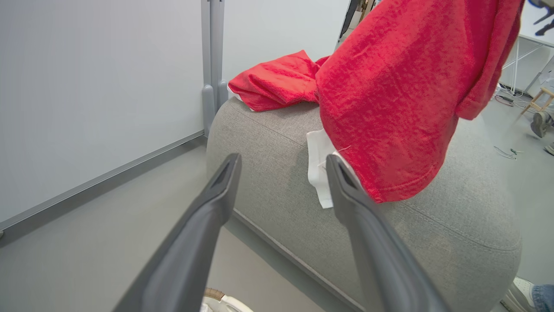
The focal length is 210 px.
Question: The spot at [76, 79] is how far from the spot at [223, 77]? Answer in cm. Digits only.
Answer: 40.1

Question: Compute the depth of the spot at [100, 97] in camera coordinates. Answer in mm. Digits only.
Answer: 442

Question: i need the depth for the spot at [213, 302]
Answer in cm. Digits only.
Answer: 31.3

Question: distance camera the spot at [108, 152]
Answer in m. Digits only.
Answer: 0.511

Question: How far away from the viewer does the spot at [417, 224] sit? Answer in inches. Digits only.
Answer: 10.7

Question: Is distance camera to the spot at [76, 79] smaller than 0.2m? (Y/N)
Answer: N

